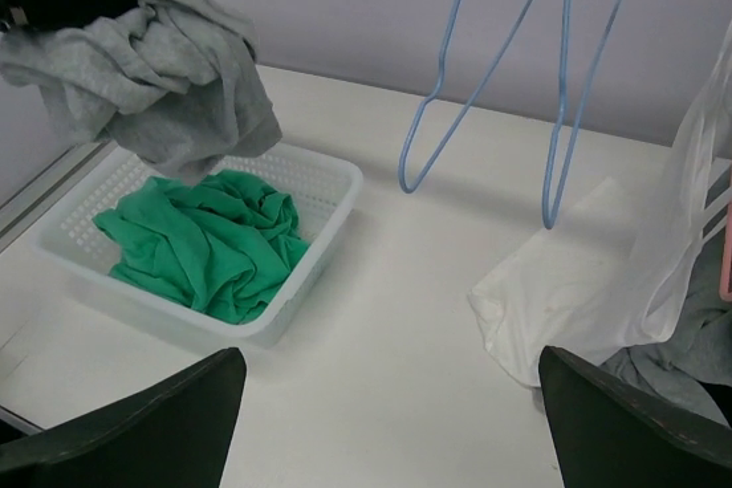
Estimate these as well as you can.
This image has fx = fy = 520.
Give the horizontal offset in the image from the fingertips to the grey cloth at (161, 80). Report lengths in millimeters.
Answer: Left by 164 mm.
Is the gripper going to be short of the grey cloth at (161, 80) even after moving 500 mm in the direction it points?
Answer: No.
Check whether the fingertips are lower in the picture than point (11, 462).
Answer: No.
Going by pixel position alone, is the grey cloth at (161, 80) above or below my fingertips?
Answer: Above.
